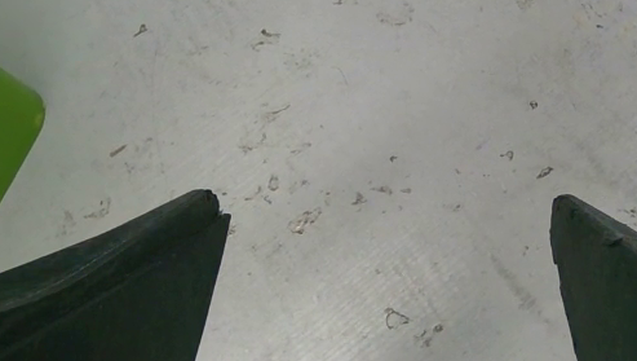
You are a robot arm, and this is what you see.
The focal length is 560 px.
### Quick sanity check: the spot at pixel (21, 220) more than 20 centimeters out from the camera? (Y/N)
Y

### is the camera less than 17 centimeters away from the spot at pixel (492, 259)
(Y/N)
N

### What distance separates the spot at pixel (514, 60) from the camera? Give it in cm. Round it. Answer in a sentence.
From the lens, the spot at pixel (514, 60) is about 34 centimeters away.

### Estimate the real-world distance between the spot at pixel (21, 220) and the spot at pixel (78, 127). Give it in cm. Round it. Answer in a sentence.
A straight line from the spot at pixel (21, 220) to the spot at pixel (78, 127) would be 7 centimeters long.

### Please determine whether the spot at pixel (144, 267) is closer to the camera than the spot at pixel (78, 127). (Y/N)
Y

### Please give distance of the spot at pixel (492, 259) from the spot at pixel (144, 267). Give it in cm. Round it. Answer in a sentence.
The distance from the spot at pixel (492, 259) to the spot at pixel (144, 267) is 24 centimeters.

